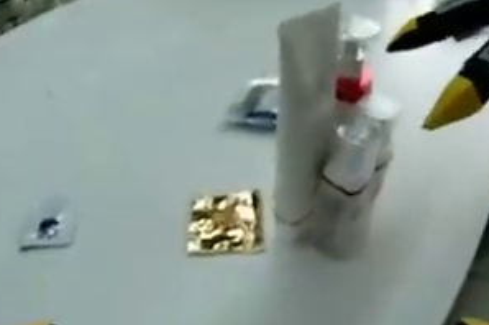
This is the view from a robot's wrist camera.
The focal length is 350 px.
Can you estimate how wide the gold foil packet located at (223, 219) actually is, in cm? Round it.
Approx. 6 cm.

depth from camera for the gold foil packet located at (223, 219)
In cm, please. Round it.
Approx. 30 cm.

